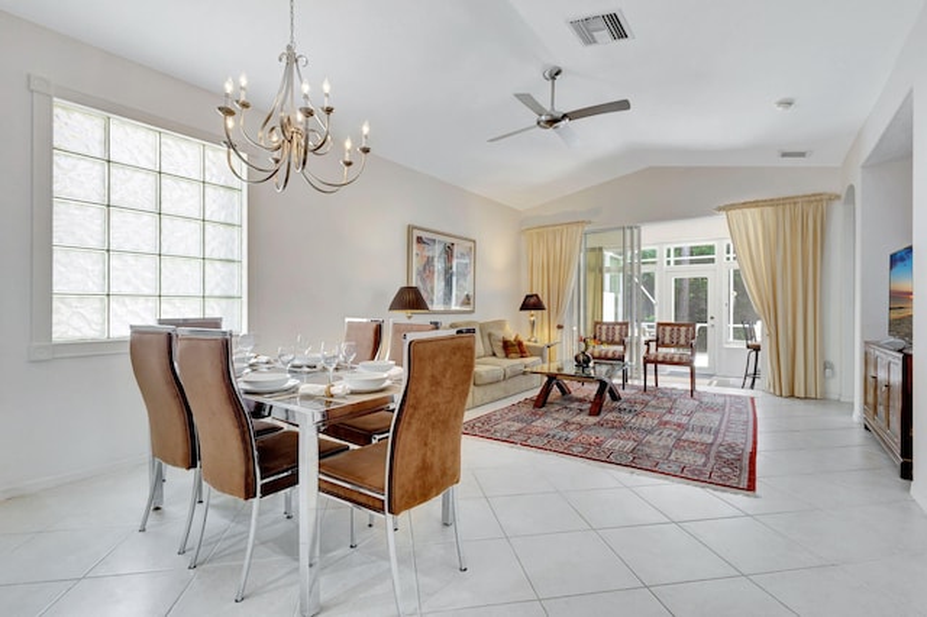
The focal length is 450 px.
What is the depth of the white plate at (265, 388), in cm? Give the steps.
Opposite edges: (240, 388), (298, 385)
Real size ≈ 24.0 cm
Size in the image = sqrt((298 - 240)^2 + (388 - 385)^2) = 58 px
Depth = focal length * real size / size in the image = 450 * 24.0 / 58 = 186.2 cm
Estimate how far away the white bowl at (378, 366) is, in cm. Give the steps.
Opposite edges: (357, 366), (395, 366)
Real size ≈ 19.3 cm
Size in the image = 395 - 357 = 38 px
Depth = focal length * real size / size in the image = 450 * 19.3 / 38 = 228.6 cm
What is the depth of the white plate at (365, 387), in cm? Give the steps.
Opposite edges: (346, 387), (389, 383)
Real size ≈ 17.7 cm
Size in the image = sqrt((389 - 346)^2 + (387 - 383)^2) = 43 px
Depth = focal length * real size / size in the image = 450 * 17.7 / 43 = 185.2 cm
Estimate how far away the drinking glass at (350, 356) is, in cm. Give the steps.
Opposite edges: (349, 341), (348, 367)
Real size ≈ 14.4 cm
Size in the image = sqrt((349 - 348)^2 + (367 - 341)^2) = 26 px
Depth = focal length * real size / size in the image = 450 * 14.4 / 26 = 249.2 cm
